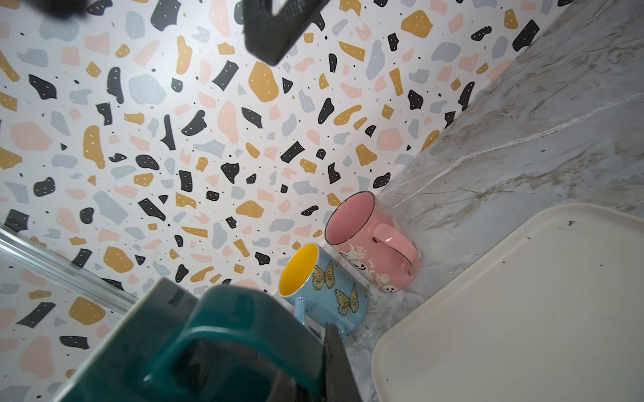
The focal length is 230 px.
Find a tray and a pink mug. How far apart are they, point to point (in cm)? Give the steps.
Tray: at (522, 313), depth ≈ 20.4 cm
Pink mug: at (369, 250), depth ≈ 27.7 cm
Gap in the image plane ≈ 12.9 cm
Depth gap = 27.7 − 20.4 = 7.3 cm
Straight-line distance = √(gap in the image plane² + depth gap²) = √(12.9² + 7.3²) = 14.8 cm
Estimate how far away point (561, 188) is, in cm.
24.8
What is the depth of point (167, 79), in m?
0.426
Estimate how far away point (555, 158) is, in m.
0.273
